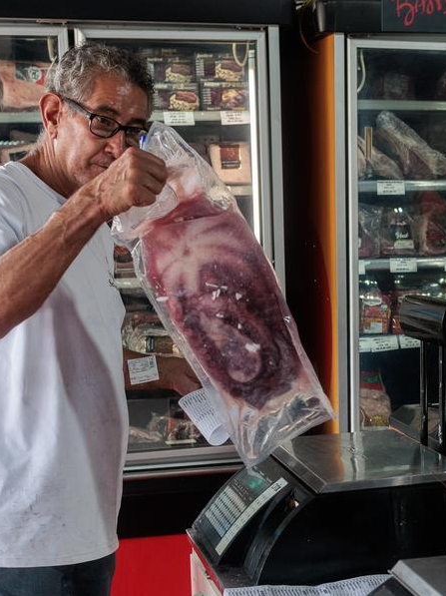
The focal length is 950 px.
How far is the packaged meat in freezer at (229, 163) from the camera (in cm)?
373.2
